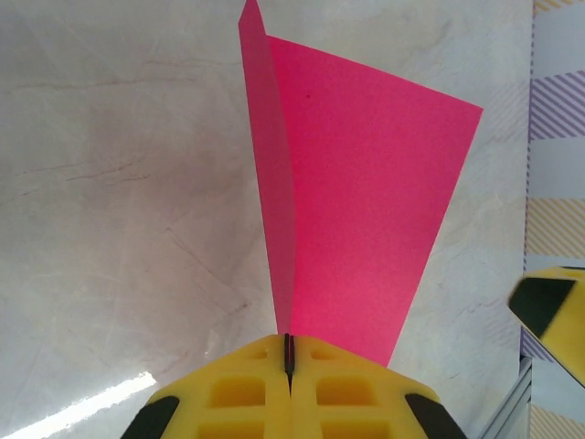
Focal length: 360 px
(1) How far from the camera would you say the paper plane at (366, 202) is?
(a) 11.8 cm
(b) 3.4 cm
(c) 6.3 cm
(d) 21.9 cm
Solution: a
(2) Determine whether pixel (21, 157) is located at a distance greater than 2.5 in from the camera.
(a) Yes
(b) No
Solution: a
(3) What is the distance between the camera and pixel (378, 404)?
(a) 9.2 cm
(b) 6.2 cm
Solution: b
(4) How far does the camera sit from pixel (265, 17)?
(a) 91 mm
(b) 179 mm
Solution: b
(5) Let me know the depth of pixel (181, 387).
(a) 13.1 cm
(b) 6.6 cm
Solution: b
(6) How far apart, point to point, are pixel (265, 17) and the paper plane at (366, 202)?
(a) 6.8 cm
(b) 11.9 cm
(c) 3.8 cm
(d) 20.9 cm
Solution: b
